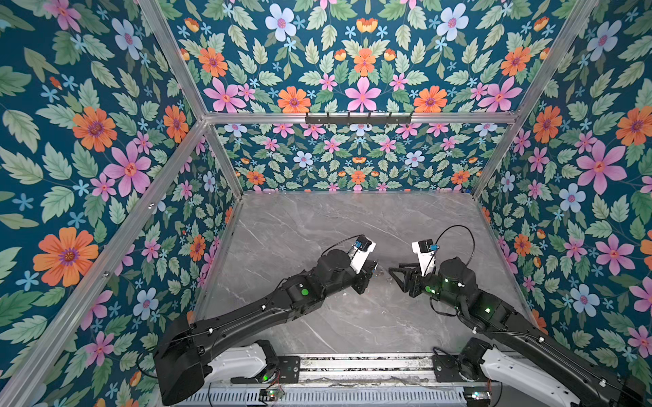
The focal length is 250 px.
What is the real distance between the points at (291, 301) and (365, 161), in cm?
77.4
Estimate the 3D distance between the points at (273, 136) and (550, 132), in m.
1.004
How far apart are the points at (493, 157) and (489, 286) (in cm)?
55.2
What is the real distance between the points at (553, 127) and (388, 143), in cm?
55.8
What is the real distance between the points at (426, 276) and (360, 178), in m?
0.672
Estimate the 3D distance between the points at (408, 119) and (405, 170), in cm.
28.1
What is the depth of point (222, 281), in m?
0.951
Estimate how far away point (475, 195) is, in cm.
126.4
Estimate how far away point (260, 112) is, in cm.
94.3
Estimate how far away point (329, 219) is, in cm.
112.7
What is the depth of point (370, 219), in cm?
113.4
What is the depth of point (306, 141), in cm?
105.2
